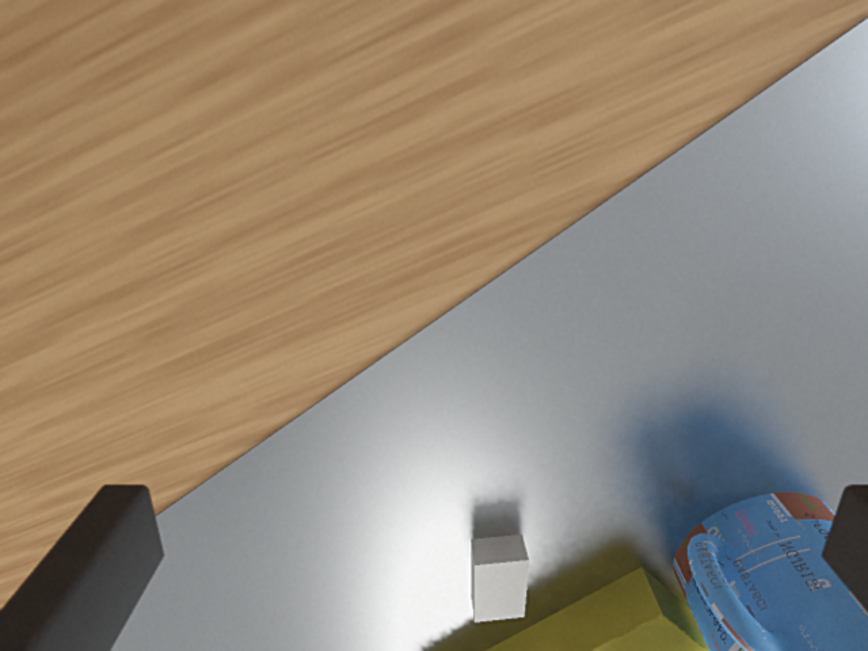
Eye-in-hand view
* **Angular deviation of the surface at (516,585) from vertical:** 90 degrees
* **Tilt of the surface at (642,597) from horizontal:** 90 degrees
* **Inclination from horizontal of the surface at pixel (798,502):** 88 degrees
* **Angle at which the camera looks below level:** 57 degrees
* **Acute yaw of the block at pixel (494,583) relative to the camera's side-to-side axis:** 88 degrees
